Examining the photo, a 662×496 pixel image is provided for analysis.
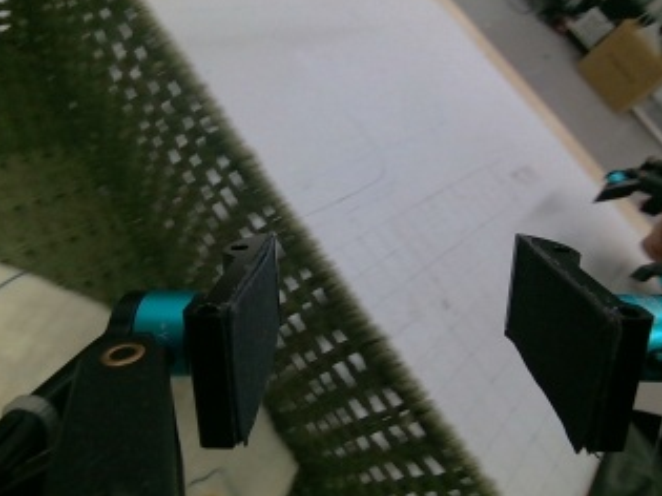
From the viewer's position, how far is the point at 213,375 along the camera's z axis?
0.239 ft

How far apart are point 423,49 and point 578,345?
0.54 m

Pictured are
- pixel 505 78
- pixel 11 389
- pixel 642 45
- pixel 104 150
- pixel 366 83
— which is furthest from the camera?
pixel 642 45

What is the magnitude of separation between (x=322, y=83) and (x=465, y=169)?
165mm

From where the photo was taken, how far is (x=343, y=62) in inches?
17.69

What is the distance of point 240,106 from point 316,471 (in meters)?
0.26

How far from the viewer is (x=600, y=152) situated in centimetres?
229.9

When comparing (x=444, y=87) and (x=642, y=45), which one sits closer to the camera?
(x=444, y=87)

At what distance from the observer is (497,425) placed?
0.31 m

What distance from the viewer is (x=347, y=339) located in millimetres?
162

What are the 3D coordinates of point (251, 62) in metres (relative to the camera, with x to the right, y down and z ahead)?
(-0.066, -0.156, 0.383)

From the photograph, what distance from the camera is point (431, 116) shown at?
47.6cm

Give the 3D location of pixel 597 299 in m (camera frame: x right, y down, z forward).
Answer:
(0.043, 0.008, 0.072)

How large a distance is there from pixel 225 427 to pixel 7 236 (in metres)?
0.21

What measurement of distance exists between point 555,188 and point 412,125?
0.688ft

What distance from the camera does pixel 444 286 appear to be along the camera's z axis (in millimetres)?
356

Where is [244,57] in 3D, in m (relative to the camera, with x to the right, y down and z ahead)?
(-0.071, -0.159, 0.383)

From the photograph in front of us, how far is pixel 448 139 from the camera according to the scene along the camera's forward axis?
46.8 cm

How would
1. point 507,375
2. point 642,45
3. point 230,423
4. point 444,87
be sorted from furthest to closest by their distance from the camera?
1. point 642,45
2. point 444,87
3. point 507,375
4. point 230,423

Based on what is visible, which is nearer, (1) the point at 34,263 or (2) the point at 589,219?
(1) the point at 34,263

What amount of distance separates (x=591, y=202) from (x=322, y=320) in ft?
1.70

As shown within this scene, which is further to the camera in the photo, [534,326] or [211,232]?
[211,232]

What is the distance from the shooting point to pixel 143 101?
0.20 meters
